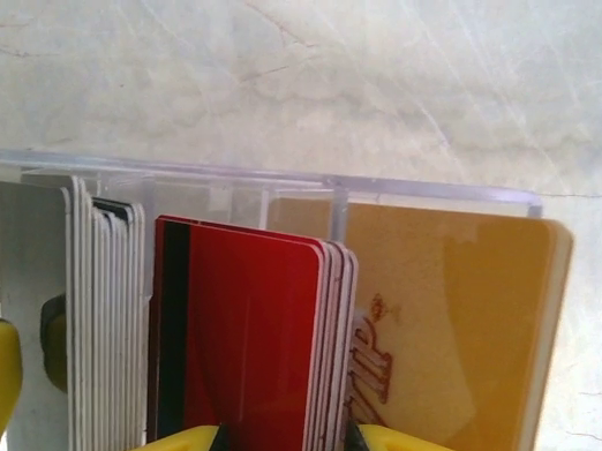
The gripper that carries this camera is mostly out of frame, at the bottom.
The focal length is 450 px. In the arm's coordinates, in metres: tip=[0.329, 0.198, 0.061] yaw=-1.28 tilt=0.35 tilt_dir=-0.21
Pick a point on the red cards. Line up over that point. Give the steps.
Red cards: pixel (246, 382)
Where the gripper would land: (287, 449)
Error right in the image ~ -0.009 m
Error up in the image ~ 0.016 m
Image right, in the arm's axes = (cos(yaw), sin(yaw)) = (cos(-1.28), sin(-1.28)) = (0.287, -0.958)
Image up, in the arm's axes = (-sin(yaw), cos(yaw)) = (0.958, 0.287)
Move = error right * image right + error up * image up = -0.009 * (0.287, -0.958) + 0.016 * (0.958, 0.287) = (0.013, 0.013) m
Goal = tip + move = (0.329, 0.198) + (0.013, 0.013) = (0.342, 0.211) m
Length of the move = sqrt(0.013**2 + 0.013**2) = 0.018 m
Already lined up (within 0.02 m)? 0.018 < 0.02, so yes
